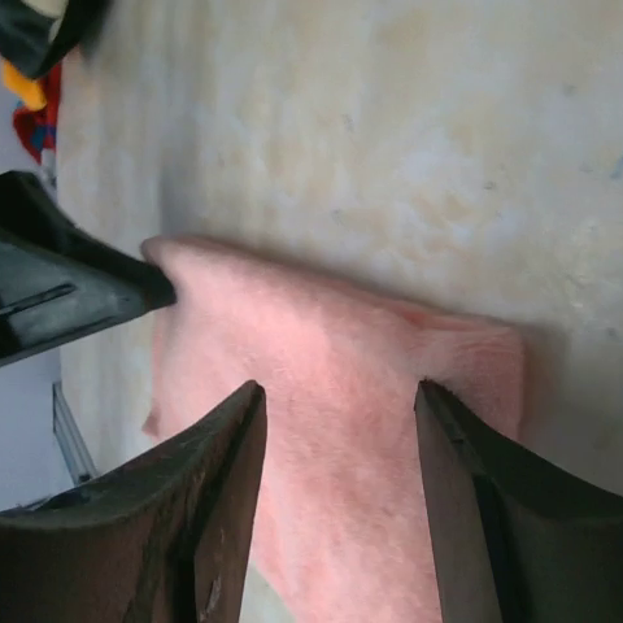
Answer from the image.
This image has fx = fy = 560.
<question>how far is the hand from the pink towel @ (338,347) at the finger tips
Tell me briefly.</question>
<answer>Roughly 2.7 centimeters.</answer>
